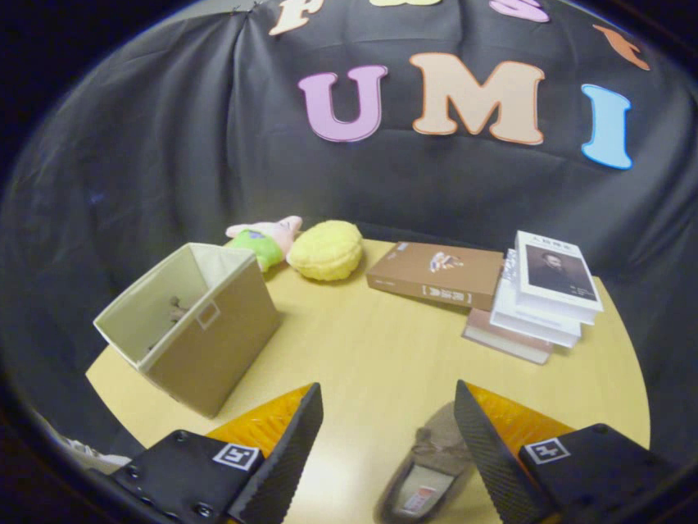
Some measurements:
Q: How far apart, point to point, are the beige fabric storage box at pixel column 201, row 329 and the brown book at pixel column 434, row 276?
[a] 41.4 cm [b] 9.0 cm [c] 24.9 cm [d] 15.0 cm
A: a
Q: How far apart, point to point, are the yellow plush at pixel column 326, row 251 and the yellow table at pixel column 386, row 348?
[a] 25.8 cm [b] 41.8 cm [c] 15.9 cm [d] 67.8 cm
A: a
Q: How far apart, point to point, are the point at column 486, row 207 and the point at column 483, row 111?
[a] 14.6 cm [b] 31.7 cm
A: b
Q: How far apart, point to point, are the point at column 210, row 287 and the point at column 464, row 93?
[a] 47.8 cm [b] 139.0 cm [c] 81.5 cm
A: c
